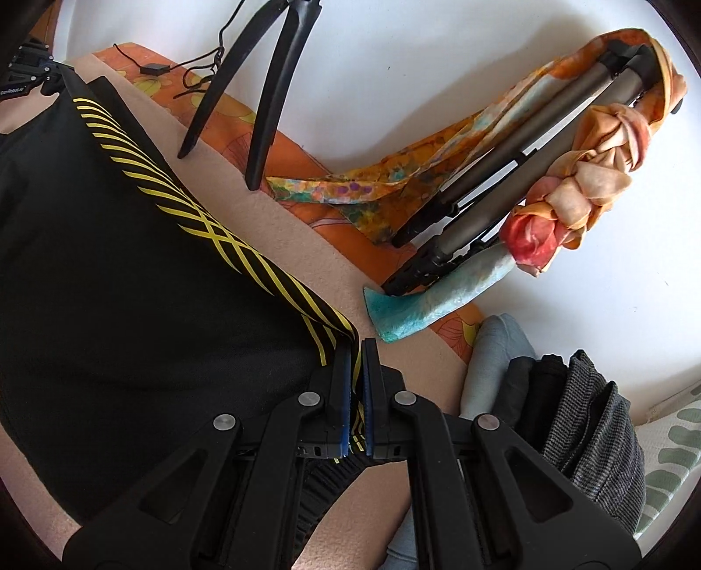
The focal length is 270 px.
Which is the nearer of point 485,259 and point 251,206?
point 485,259

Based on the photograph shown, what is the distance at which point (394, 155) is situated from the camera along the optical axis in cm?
22.7

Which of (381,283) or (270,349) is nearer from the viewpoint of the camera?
(270,349)

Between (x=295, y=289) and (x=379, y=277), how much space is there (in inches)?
5.03

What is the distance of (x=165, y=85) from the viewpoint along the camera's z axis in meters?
0.23

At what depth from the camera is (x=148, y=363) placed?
0.359ft

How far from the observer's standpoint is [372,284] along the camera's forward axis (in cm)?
23.2

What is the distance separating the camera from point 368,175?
241mm

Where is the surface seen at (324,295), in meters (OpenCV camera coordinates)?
(-0.020, 0.013, 0.205)

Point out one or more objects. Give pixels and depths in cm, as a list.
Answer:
- beige blanket [281,228]: 21.4 cm

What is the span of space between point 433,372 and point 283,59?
0.898ft

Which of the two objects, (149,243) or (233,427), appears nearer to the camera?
(233,427)

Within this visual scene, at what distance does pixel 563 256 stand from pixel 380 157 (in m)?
0.21

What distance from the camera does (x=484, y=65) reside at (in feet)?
0.49

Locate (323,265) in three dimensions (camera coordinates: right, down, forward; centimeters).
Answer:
(-2.2, -1.0, 21.8)

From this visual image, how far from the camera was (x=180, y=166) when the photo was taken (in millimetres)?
190

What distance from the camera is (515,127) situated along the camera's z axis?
0.15m

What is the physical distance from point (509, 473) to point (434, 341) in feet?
0.67
